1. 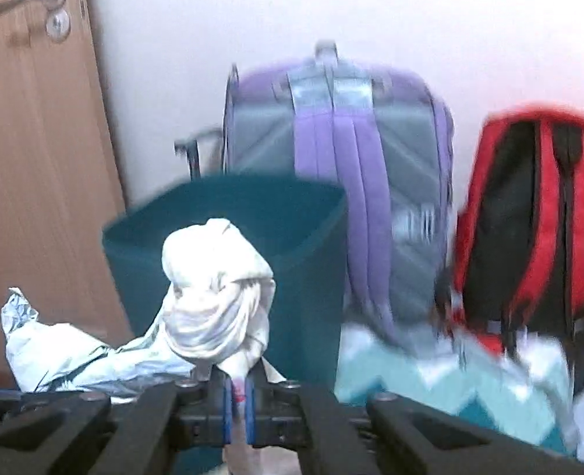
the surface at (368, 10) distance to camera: 62.2cm
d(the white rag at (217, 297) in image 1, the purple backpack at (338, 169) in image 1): 45.2cm
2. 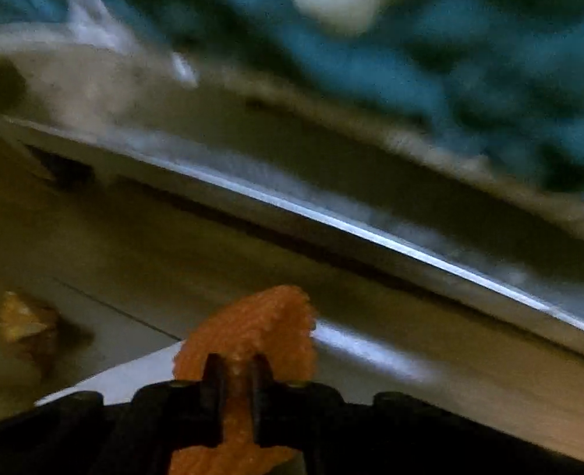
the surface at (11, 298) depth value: 28.3cm
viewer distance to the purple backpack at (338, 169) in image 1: 55.4cm
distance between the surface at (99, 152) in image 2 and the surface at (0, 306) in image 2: 18.8cm
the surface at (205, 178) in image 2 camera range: 23.0cm
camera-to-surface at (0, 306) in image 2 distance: 31.5cm
